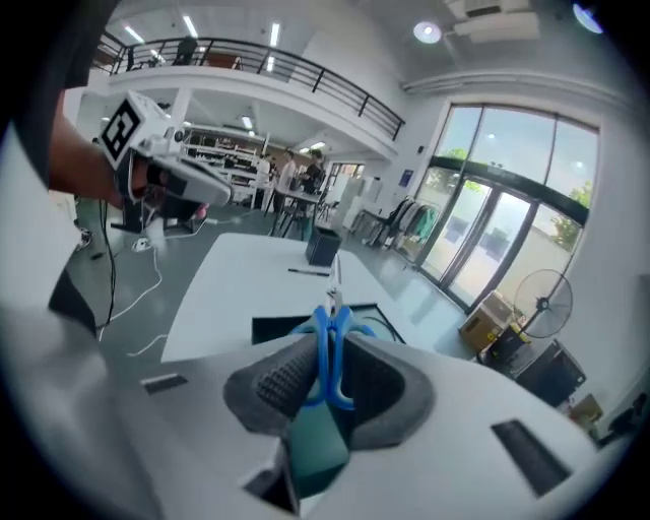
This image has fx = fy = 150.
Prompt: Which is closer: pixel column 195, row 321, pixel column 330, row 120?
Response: Pixel column 195, row 321

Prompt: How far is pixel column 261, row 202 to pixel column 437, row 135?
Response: 17.1 ft

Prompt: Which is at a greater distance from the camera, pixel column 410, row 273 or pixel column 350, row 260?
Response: Pixel column 410, row 273

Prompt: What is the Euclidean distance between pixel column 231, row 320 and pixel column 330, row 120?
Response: 13.6 ft

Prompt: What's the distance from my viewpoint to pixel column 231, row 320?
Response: 0.8 ft

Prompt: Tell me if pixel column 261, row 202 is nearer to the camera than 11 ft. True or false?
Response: False

